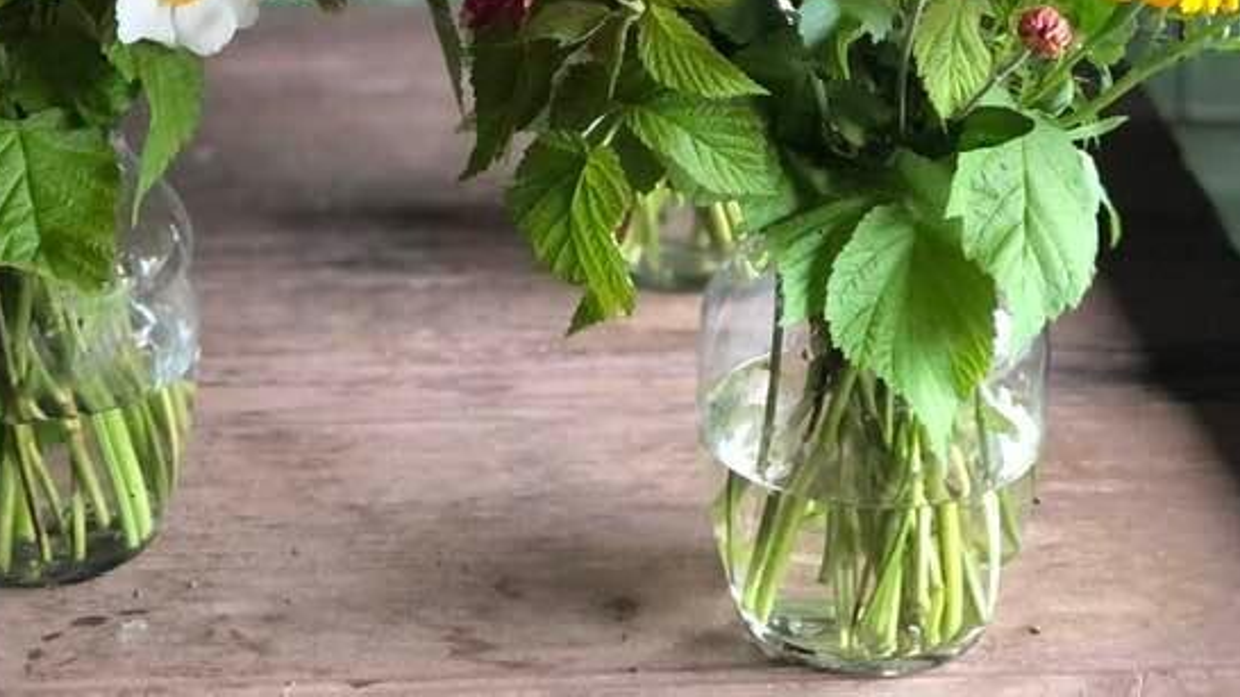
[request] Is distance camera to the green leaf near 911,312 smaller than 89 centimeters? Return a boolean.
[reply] false
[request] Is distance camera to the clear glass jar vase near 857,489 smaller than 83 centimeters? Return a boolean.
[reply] false
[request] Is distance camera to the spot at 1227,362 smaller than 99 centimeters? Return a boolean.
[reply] false
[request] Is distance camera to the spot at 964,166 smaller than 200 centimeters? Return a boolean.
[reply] true
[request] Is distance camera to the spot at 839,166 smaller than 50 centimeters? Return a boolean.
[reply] false
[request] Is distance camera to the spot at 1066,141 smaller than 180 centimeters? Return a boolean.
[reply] true
